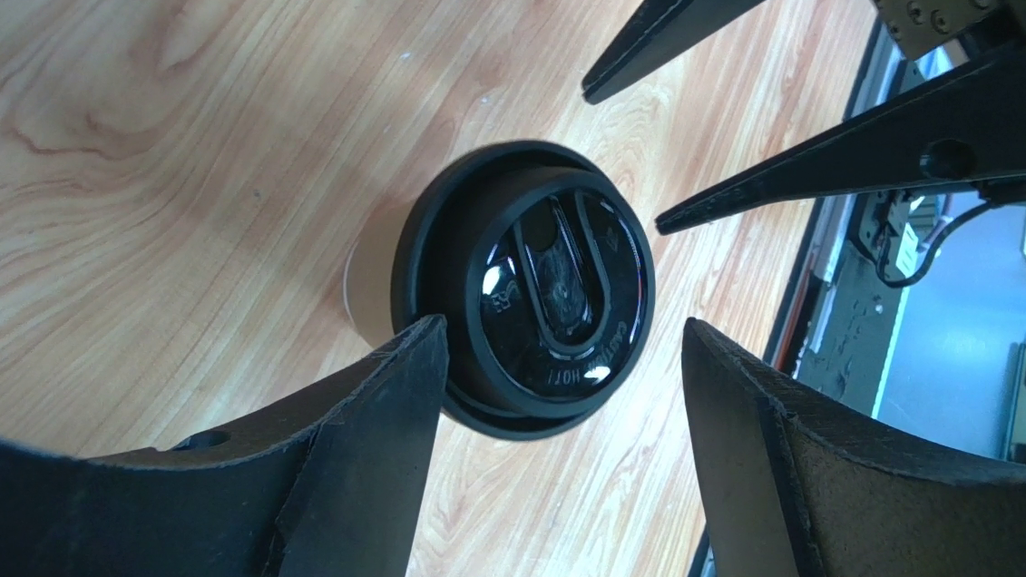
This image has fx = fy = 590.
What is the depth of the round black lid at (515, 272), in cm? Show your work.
Real size: about 8.1 cm
Endpoints: (449, 166), (599, 407)
Size in pixels = sqrt((599 - 449)^2 + (407 - 166)^2) = 284 px
Distance = focal length * real size / size in pixels = 590 * 8.1 / 284 = 16.8 cm
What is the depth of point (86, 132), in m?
0.183
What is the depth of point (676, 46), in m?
0.160
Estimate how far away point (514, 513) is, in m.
0.279
